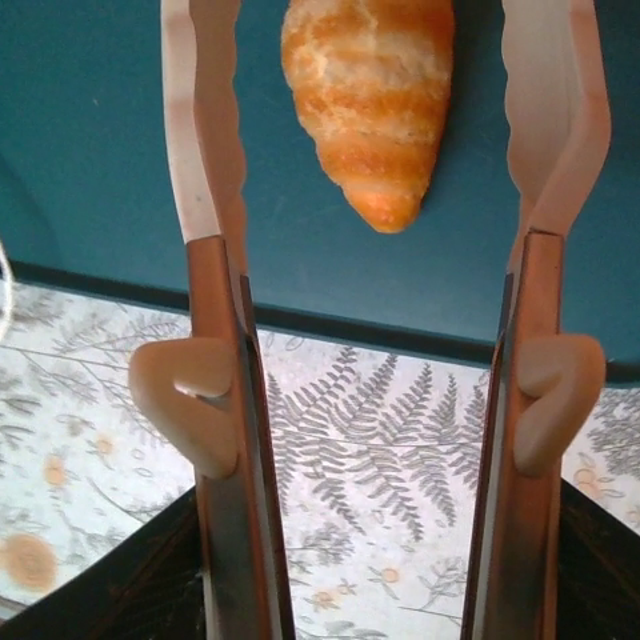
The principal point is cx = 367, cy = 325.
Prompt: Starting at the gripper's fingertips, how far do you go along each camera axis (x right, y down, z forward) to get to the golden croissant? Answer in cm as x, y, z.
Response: (-0.2, -12.4, 8.7)

